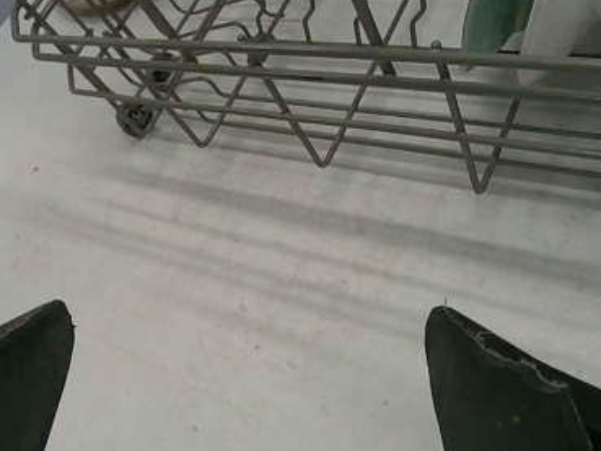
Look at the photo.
[request] Give me the range from the camera to the point at <23, 360>. Measure in mm. Answer in a sentence.
[reply] It's roughly 118 mm from the lens.
[request] If I'm looking through this camera, how far away is the point at <412, 168> in mm? Tell me briefly.
[reply] Looks like 449 mm.
[request] Is the distance from the camera to the point at <132, 131> smaller than the distance from the camera to the point at <320, 422>?
[reply] No
[request] How much distance separates the camera from the point at <264, 158> in mm? Tell me briefly.
[reply] Around 509 mm.
[request] Distance of the point at <44, 339> from the lens in mm? Answer in a sentence.
[reply] It's 129 mm away.
[request] From the camera, how far is the point at <259, 223> in mm? Tell me briefly.
[reply] Somewhere near 476 mm.
